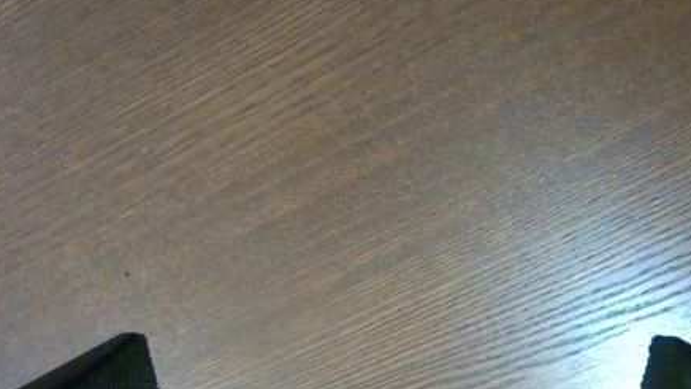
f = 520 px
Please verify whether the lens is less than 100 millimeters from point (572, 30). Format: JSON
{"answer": false}

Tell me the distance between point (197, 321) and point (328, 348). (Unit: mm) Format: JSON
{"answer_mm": 69}

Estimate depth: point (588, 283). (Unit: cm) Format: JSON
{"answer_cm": 24.6}

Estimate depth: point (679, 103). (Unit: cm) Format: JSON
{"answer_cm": 22.2}

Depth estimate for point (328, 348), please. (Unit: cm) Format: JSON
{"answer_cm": 26.9}

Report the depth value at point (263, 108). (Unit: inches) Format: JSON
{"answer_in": 9.7}

